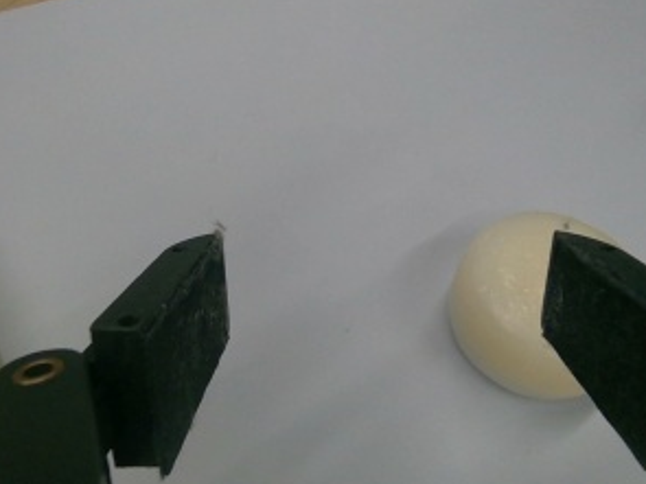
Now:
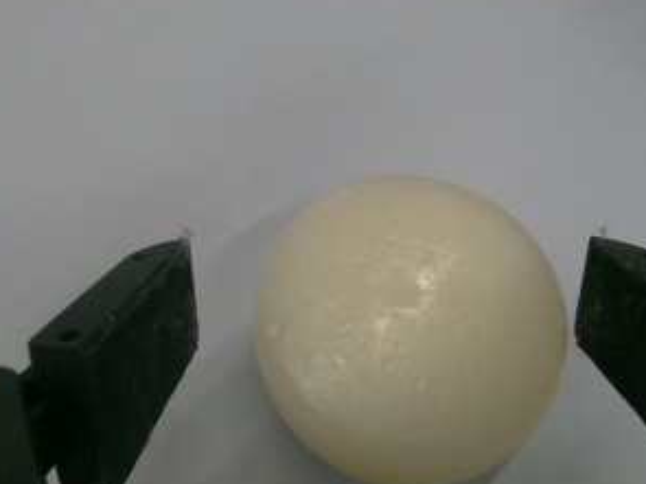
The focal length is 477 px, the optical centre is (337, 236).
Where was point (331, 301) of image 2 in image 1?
[512, 276]
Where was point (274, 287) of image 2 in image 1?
[474, 268]
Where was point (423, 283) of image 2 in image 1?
hidden
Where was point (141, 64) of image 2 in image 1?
[332, 128]
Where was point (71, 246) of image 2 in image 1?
[303, 243]
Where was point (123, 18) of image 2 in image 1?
[316, 96]
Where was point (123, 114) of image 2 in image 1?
[325, 161]
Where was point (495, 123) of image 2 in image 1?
[583, 188]
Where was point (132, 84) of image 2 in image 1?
[328, 141]
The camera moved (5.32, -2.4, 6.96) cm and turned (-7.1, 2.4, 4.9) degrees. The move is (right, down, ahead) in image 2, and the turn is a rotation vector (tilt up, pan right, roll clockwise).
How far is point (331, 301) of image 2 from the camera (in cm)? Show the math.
Match in image 1: (512, 276)
Lens distortion: small
With the camera's turn undone = (512, 276) rotated by (7.1, -2.4, -4.9) degrees = (490, 203)
Disparity in x = 490 − 331 = 159 px
Pixels from centre = 490 − 337 = 153 px
Depth = (focal length × move right − pixels from centre × move ahead) / disparity = (477 × 5.32 − 153 × 6.96) / 159 = (2537.64 − 1064.88) / 159 = 1472.76 / 159 = 9.3 cm
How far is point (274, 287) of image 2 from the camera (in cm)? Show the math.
Match in image 1: (474, 268)
Lens distortion: small
With the camera's turn undone = (474, 268) rotated by (7.1, -2.4, -4.9) degrees = (452, 198)
Disparity in x = 452 − 274 = 178 px
Pixels from centre = 452 − 337 = 115 px
Depth = (focal length × move right − pixels from centre × move ahead) / disparity = (477 × 5.32 − 115 × 6.96) / 178 = (2537.64 − 800.4) / 178 = 1737.24 / 178 = 9.8 cm
